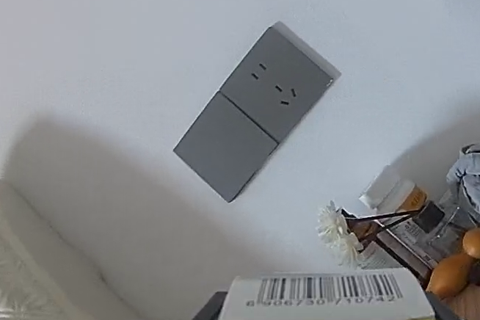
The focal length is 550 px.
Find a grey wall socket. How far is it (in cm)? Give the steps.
Location: (277, 81)
Edge pixels: (199, 175), (306, 48)
Span in the image = √((306 - 199)² + (175 - 48)²) = 166 px
True span ≈ 18.0 cm
Depth = focal length × true span / span in the image = 550 × 18.0 / 166 = 59.6 cm
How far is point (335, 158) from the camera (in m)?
0.562
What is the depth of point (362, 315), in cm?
11.3
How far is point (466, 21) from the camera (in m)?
0.514
